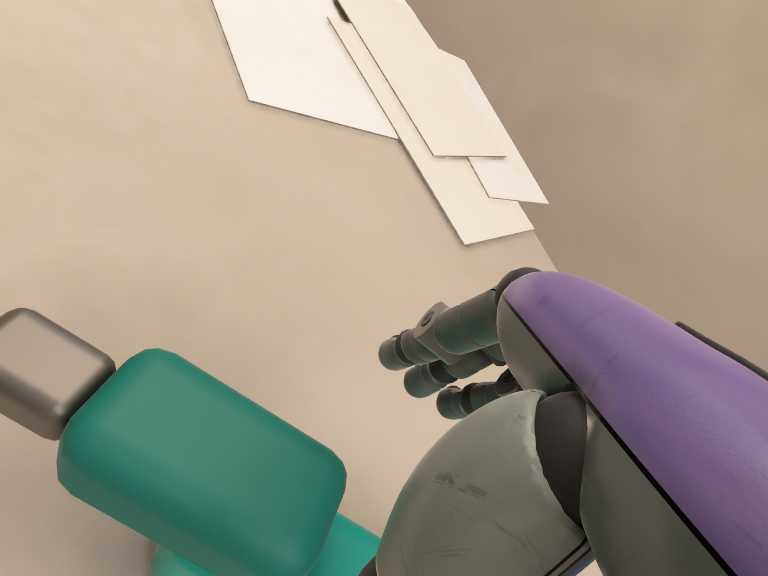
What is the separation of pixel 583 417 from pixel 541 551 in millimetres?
21

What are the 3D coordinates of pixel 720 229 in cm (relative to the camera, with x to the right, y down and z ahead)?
(69.3, -12.0, 102.6)

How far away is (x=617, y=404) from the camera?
71mm

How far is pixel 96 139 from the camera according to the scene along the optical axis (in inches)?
14.53

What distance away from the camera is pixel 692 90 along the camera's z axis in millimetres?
1029

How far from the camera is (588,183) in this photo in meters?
1.189

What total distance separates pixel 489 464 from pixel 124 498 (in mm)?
157

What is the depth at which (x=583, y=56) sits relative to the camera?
1161mm

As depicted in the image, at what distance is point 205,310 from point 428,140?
44.8cm

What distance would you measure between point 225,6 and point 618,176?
92.6 cm

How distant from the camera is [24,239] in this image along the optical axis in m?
0.302

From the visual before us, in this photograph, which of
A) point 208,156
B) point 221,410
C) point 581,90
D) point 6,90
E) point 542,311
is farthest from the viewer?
point 581,90

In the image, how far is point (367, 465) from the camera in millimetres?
375

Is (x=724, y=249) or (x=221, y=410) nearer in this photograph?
(x=221, y=410)

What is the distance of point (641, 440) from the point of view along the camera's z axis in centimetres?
6.4

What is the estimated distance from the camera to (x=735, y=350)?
3.394ft

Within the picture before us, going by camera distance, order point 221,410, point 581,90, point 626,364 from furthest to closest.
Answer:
point 581,90 → point 221,410 → point 626,364

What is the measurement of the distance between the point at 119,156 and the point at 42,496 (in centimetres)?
24.1

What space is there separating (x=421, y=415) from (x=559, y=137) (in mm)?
1002

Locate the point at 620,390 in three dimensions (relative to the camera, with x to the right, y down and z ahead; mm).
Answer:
(34, 15, 73)

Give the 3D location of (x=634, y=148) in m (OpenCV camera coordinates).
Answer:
(0.560, -0.312, 1.114)

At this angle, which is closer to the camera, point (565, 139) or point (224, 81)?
point (224, 81)

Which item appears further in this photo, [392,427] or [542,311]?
[392,427]
